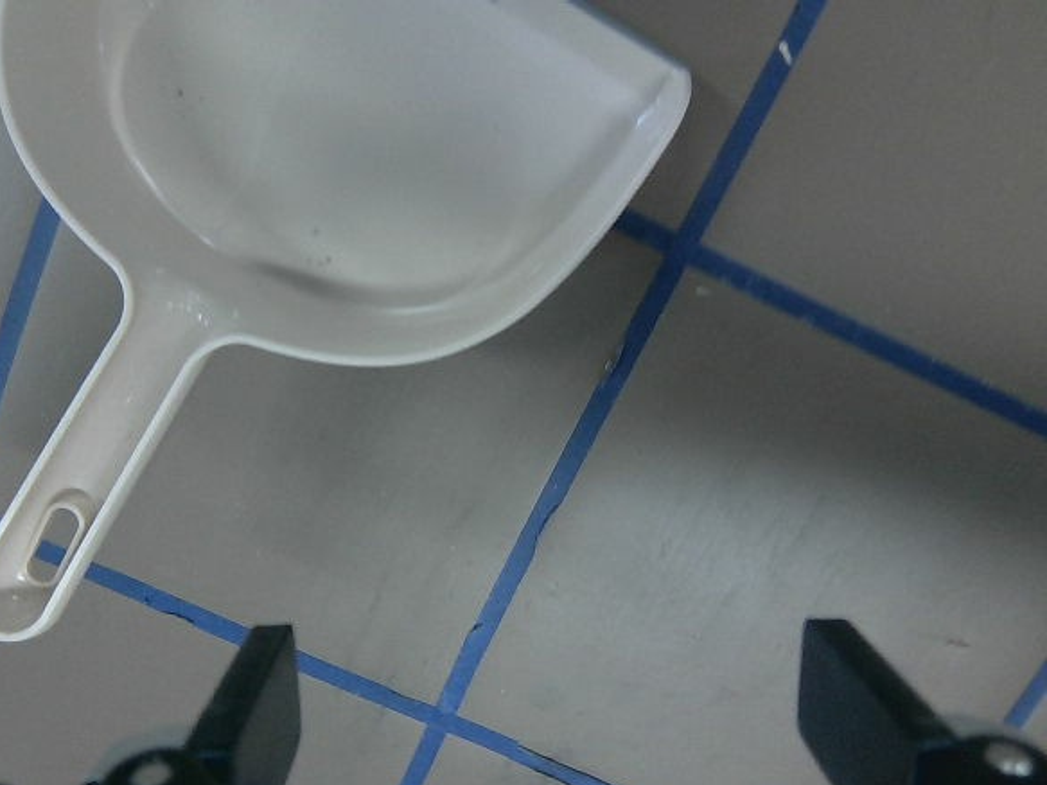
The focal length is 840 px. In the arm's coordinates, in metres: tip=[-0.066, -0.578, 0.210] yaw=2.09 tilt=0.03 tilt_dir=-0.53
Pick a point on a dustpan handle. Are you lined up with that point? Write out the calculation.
Dustpan handle: at (74, 489)
Where the gripper would land: (535, 415)
Offset right in the image ≈ -0.156 m
Offset up in the image ≈ -0.007 m
Image right, in the arm's axes = (cos(yaw), sin(yaw)) = (cos(2.09), sin(2.09)) = (-0.496, 0.868)
Image up, in the arm's axes = (-sin(yaw), cos(yaw)) = (-0.868, -0.496)
Move = offset right * image right + offset up * image up = -0.156 * (-0.496, 0.868) + (-0.007) * (-0.868, -0.496) = (0.083, -0.132) m
New position = tip + move = (-0.066, -0.578) + (0.083, -0.132) = (0.017, -0.710) m
Distance to move = sqrt(0.083^2 + (-0.132)^2) = 0.156 m
Lined up (within 0.02 m)? 0.156 >= 0.02, so no
